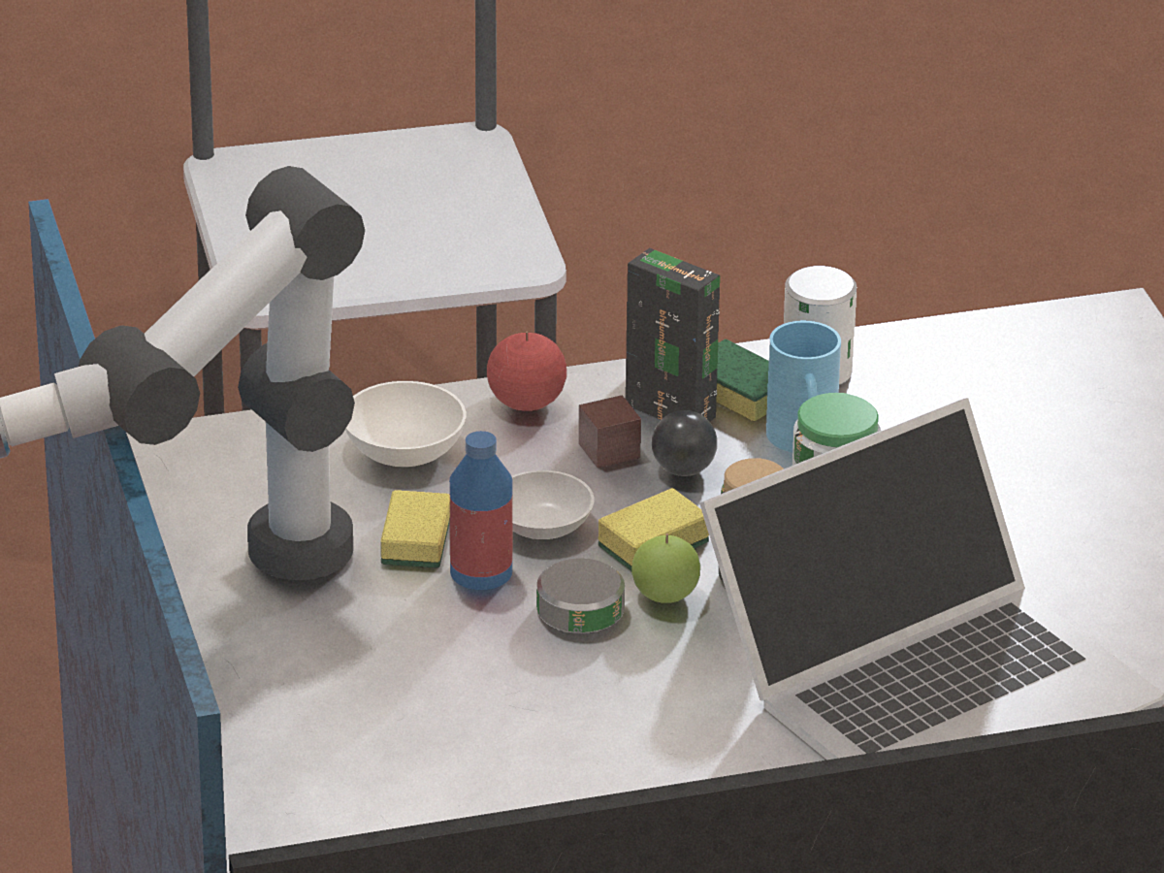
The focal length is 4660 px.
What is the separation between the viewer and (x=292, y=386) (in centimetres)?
443.8

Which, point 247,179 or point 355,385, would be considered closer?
point 247,179

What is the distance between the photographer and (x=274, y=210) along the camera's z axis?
14.317 feet

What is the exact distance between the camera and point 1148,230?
6894 mm

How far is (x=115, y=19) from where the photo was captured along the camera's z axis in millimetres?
7405

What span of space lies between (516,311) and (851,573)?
230.8 cm

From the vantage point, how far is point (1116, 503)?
4.672 m

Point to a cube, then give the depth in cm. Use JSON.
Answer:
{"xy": [609, 431], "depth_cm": 469.8}

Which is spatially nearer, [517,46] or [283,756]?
[283,756]

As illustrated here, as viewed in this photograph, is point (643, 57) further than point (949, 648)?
Yes

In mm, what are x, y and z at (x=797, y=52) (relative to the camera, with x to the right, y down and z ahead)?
(340, -604, 7336)

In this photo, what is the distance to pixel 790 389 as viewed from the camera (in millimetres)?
4704

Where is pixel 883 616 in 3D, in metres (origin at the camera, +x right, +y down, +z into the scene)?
(0.287, 0.172, 4.445)

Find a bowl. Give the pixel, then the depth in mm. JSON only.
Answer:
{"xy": [405, 422], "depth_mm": 4768}

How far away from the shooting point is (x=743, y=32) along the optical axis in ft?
24.244

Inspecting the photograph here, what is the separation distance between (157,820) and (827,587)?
26.44 inches

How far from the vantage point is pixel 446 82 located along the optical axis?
7245 mm

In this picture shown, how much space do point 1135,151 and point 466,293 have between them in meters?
1.588

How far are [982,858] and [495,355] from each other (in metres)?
0.848
